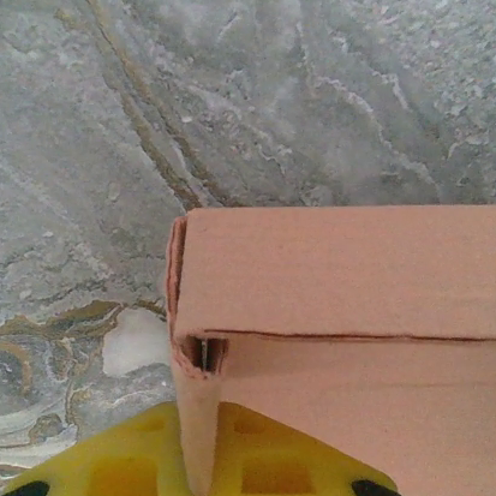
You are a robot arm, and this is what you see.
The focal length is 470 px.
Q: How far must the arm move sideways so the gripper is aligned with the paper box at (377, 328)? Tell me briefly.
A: Something like 0.024 m right.
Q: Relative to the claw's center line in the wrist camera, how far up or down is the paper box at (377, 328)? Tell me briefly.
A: You need 0.036 m up.
